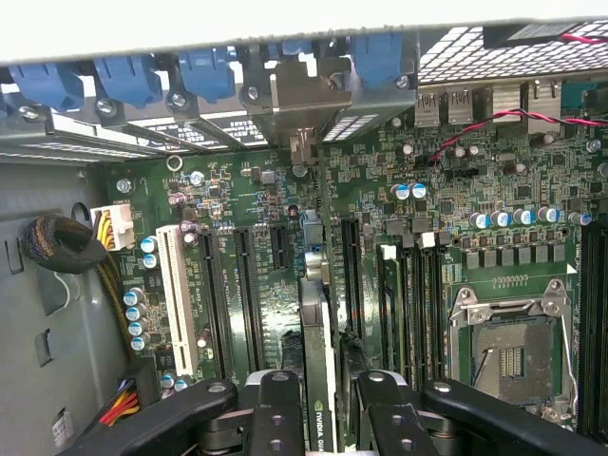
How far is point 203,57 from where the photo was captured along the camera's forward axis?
88mm

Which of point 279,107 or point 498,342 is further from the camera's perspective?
point 498,342

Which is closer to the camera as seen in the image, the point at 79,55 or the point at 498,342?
the point at 79,55

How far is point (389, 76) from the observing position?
0.095m

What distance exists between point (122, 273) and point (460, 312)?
20.3 centimetres

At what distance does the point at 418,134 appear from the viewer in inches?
8.24

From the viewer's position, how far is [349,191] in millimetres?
215

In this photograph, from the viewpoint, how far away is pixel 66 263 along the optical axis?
0.157 m

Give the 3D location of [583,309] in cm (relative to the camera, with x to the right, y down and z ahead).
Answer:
(17.3, 4.7, 22.8)

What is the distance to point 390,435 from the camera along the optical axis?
0.250 ft

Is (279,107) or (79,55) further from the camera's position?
(279,107)

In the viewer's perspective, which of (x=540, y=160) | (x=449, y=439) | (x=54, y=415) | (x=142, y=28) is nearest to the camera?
(x=142, y=28)

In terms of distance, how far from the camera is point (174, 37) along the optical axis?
0.063 metres

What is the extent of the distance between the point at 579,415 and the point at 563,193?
0.144 meters

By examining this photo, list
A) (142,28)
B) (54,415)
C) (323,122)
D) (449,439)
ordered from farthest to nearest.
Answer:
(54,415) > (323,122) > (449,439) > (142,28)

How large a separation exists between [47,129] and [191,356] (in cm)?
15.1

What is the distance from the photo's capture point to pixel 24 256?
155 millimetres

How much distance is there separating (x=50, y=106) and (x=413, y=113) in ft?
0.551

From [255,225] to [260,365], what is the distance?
85 mm

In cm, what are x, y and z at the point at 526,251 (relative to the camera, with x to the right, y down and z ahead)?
(13.3, 1.1, 22.0)

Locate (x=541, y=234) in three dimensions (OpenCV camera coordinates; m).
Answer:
(0.142, 0.001, 0.221)

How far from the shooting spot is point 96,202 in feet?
0.682

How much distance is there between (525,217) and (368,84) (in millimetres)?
166
